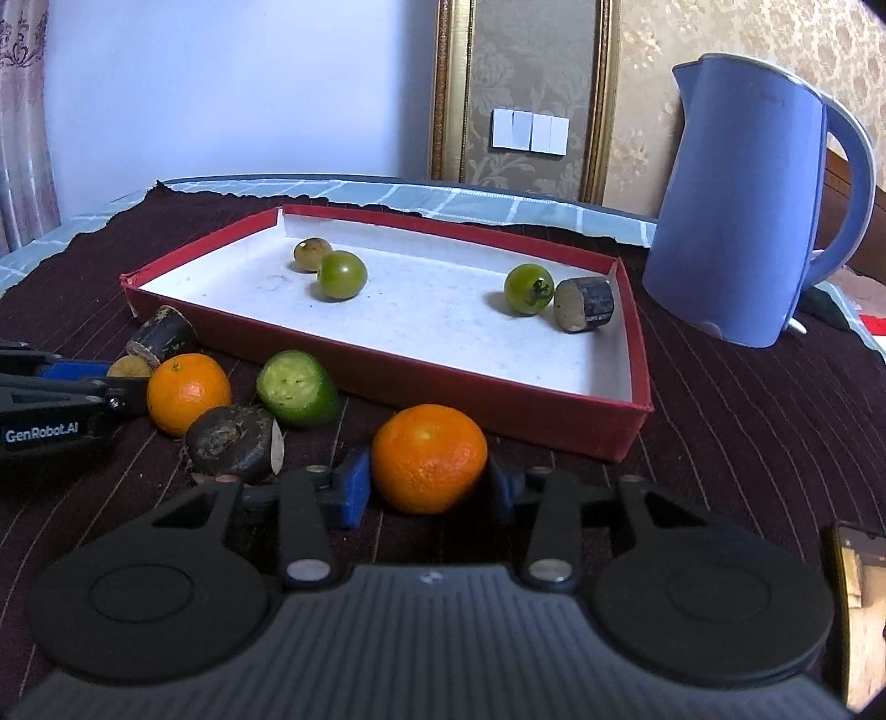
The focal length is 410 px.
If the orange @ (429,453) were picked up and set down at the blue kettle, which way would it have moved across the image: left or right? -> right
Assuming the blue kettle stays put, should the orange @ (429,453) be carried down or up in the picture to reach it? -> up
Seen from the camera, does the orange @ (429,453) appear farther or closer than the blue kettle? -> closer
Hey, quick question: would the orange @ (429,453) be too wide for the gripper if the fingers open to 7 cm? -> nope
